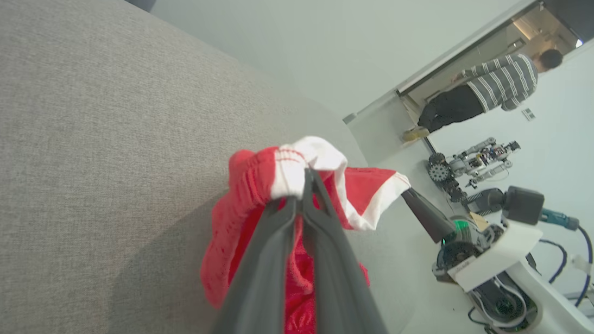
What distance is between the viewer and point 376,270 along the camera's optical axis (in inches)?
17.06

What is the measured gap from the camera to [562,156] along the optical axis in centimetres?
298.5

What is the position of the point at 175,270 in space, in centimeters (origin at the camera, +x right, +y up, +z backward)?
(-9.0, -7.7, -19.4)

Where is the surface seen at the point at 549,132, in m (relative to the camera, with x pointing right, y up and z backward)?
(2.990, 0.405, -3.100)

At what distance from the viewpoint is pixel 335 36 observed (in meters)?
0.850

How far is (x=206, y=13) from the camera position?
2.181ft

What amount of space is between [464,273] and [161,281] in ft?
0.905

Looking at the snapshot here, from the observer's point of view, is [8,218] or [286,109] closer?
[8,218]

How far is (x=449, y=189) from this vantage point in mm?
3177

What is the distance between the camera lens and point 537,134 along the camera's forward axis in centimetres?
315.8

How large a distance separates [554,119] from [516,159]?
2.057 feet

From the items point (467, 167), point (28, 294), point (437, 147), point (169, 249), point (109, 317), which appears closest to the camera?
point (28, 294)

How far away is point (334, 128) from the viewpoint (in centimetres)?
57.0

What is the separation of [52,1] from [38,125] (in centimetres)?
13.5

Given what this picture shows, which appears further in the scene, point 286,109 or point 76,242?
point 286,109

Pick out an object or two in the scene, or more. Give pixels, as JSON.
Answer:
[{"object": "shorts", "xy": [225, 246]}]

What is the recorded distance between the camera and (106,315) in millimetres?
154

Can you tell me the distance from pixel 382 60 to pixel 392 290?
848 mm
